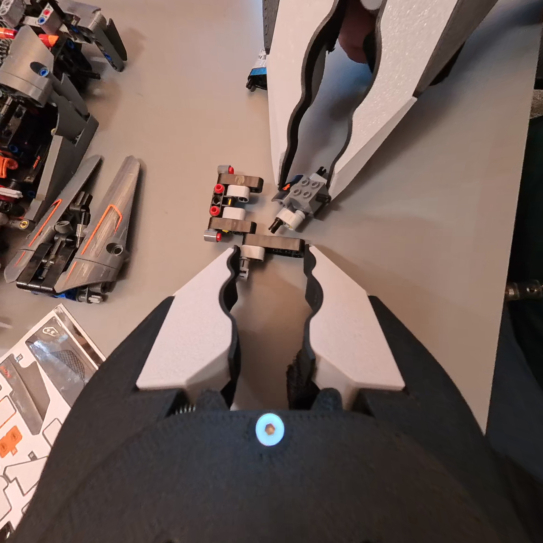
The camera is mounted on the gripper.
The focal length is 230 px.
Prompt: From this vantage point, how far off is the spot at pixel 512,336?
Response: 0.187 m

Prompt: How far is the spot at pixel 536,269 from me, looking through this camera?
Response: 0.149 m

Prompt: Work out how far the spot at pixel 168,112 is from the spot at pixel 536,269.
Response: 0.290 m

